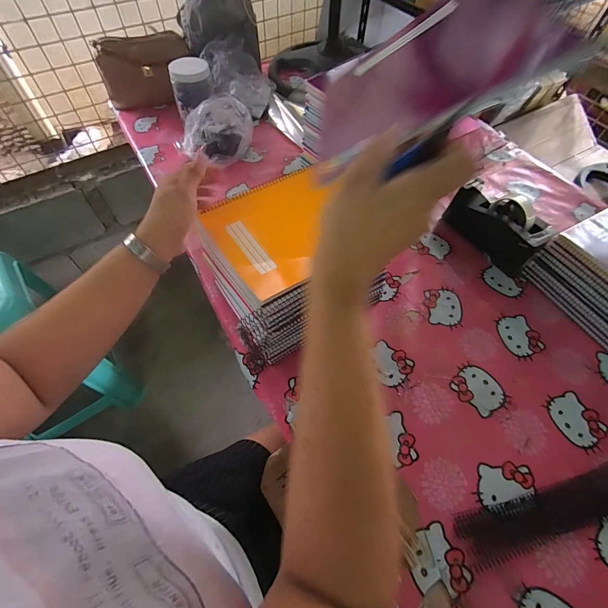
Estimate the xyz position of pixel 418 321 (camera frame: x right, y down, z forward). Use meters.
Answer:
(0.210, 0.033, 0.612)

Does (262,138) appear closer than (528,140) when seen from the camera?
Yes

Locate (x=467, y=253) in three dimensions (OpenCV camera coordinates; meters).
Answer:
(0.340, -0.106, 0.695)

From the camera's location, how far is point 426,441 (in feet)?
1.646

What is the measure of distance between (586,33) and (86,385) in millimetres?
2144

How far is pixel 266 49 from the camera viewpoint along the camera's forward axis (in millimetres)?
1176

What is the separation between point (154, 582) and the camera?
200 mm

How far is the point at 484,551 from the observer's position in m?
0.431

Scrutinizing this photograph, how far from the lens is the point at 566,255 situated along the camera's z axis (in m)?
0.584

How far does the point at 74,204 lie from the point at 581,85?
203.0 centimetres

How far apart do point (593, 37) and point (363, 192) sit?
5.779ft

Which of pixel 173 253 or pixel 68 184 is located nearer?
pixel 173 253

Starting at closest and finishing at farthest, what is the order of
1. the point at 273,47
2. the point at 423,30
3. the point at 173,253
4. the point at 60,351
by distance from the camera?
the point at 60,351 → the point at 173,253 → the point at 423,30 → the point at 273,47

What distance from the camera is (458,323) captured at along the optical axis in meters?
0.612

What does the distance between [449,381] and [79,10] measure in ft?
4.029

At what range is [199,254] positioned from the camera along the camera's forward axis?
68.6 centimetres

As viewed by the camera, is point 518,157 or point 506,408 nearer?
point 506,408

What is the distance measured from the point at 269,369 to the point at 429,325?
0.977 feet

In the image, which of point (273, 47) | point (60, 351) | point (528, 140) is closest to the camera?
point (60, 351)

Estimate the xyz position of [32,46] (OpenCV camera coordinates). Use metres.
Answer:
(-0.696, -0.661, 0.855)

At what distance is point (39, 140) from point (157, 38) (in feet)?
1.525

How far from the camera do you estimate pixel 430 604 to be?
403mm

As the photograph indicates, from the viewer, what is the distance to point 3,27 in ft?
2.642
